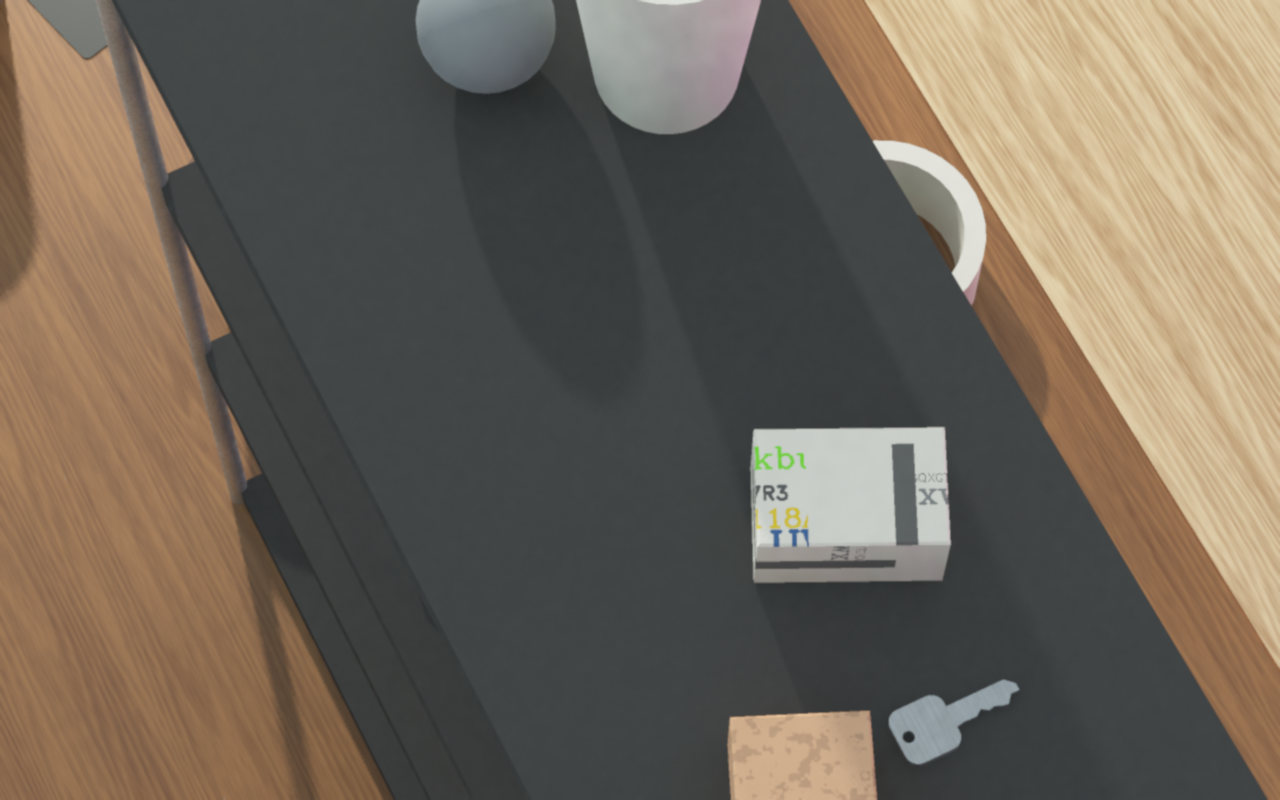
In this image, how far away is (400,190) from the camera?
123.7 cm

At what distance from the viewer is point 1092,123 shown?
254.0 centimetres

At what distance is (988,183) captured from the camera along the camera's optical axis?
2.52 m

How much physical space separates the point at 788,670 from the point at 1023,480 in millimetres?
102

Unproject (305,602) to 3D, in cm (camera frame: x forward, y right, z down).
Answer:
(169.1, -15.4, 9.3)

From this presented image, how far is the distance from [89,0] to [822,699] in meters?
0.80

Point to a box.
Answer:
(849,505)

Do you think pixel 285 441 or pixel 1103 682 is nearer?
pixel 1103 682

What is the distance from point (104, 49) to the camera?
5.967 feet

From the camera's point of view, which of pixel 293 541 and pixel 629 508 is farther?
pixel 293 541

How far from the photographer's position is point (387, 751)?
166.3cm

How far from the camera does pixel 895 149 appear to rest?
5.725 ft

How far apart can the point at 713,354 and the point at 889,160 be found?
0.55m

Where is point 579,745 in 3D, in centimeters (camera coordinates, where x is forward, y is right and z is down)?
(116.1, -1.9, 10.9)

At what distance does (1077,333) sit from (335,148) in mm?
1299

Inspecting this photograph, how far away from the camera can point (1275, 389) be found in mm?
2463

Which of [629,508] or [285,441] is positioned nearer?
[629,508]

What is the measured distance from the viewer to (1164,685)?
1.17 meters
